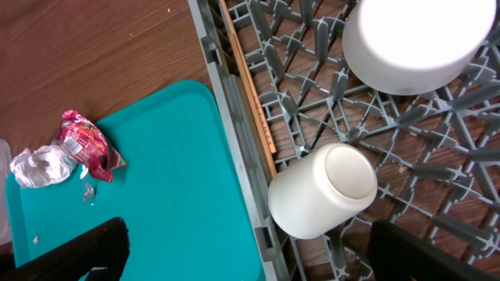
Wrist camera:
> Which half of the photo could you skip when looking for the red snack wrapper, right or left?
Right.
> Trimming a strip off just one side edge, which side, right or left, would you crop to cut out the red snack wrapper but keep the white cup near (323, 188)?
Left.
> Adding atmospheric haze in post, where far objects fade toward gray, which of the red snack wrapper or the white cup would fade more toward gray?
The red snack wrapper.
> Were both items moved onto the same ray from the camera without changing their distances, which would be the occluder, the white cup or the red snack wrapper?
The white cup.
